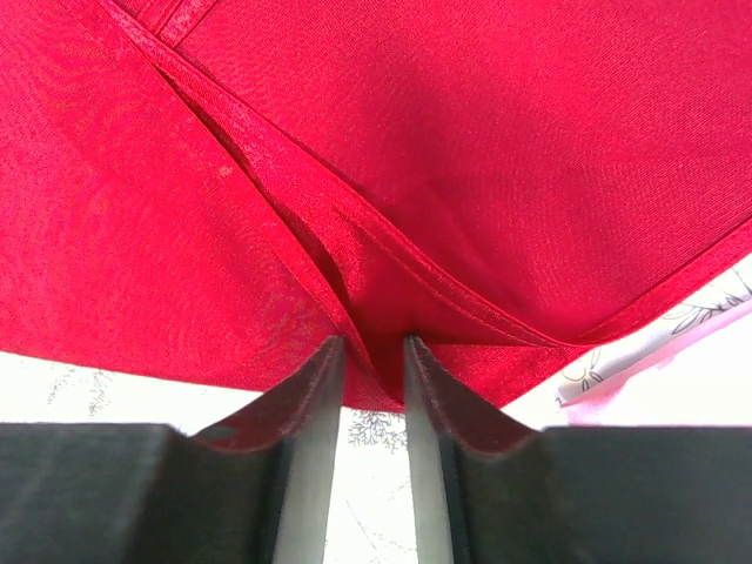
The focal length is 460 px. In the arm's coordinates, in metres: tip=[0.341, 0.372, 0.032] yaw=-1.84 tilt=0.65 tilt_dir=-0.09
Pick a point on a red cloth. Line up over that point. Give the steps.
Red cloth: pixel (243, 181)
Going straight down, the gripper lands at: (376, 336)
Gap right in the picture ≈ -0.043 m
Gap up in the picture ≈ 0.052 m
Picture right, in the arm's axes = (cos(yaw), sin(yaw)) = (cos(-1.84), sin(-1.84)) = (-0.266, -0.964)
Picture up, in the arm's axes = (-sin(yaw), cos(yaw)) = (0.964, -0.266)
Move = gap right * picture right + gap up * picture up = -0.043 * (-0.266, -0.964) + 0.052 * (0.964, -0.266) = (0.062, 0.028) m
Goal = tip + move = (0.341, 0.372) + (0.062, 0.028) = (0.403, 0.400) m
Distance to move = sqrt(0.062^2 + 0.028^2) = 0.068 m
Already lined up (within 0.02 m)? 0.068 >= 0.02, so no
